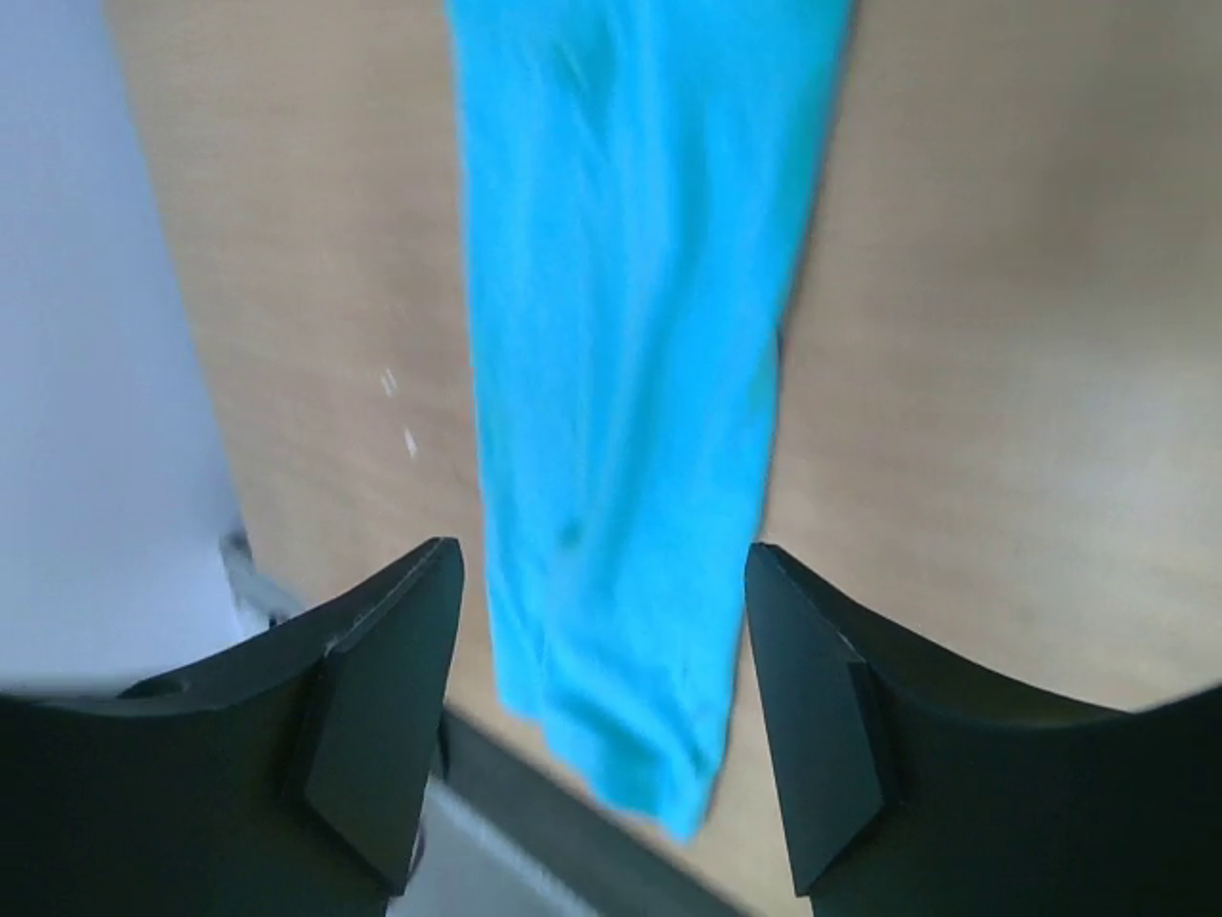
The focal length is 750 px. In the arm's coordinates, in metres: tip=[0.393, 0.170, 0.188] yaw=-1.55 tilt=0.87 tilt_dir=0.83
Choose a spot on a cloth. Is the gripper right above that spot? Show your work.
Cloth: at (642, 138)
Where the gripper would land: (904, 400)
Error right in the image: about -0.107 m
Error up in the image: about 0.090 m
Image right, in the arm's axes = (cos(yaw), sin(yaw)) = (cos(-1.55), sin(-1.55)) = (0.021, -1.000)
Image up, in the arm's axes = (-sin(yaw), cos(yaw)) = (1.000, 0.021)
Move = error right * image right + error up * image up = -0.107 * (0.021, -1.000) + 0.090 * (1.000, 0.021) = (0.088, 0.109) m
Target = tip + move = (0.393, 0.170) + (0.088, 0.109) = (0.481, 0.279) m
Length of the move = sqrt(0.088^2 + 0.109^2) = 0.140 m
Lined up (within 0.02 m)? 0.140 >= 0.02, so no
